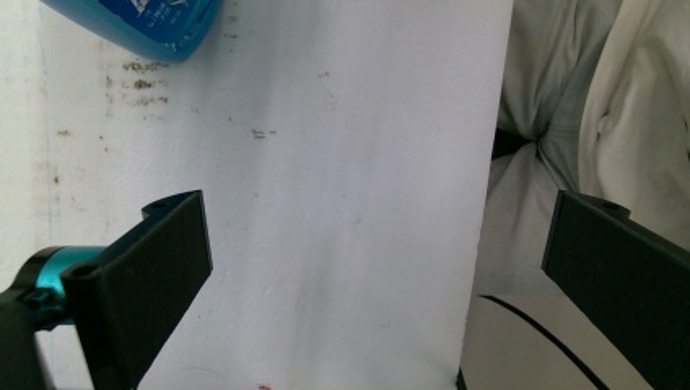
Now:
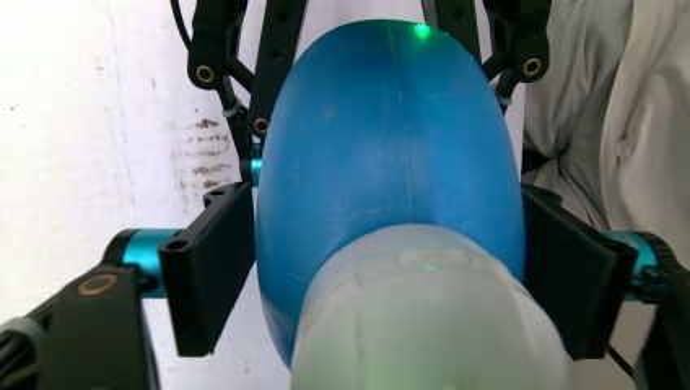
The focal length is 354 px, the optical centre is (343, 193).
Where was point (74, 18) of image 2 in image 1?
out of view
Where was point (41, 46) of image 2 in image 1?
out of view
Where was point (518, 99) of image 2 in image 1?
[502, 33]
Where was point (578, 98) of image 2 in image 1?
[563, 70]
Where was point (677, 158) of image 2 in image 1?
[658, 136]
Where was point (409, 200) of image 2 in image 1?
out of view
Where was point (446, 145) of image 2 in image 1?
out of view
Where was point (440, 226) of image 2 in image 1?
out of view
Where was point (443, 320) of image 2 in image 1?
out of view
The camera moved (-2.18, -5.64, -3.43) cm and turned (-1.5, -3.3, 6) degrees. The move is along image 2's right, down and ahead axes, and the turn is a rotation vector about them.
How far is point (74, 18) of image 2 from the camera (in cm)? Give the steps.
Same point in image 1: out of view, so can't triangulate
Depth by eye ≈ 25.1 cm
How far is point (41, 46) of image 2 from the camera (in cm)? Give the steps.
Same point in image 1: out of view, so can't triangulate
Depth by eye ≈ 25.3 cm
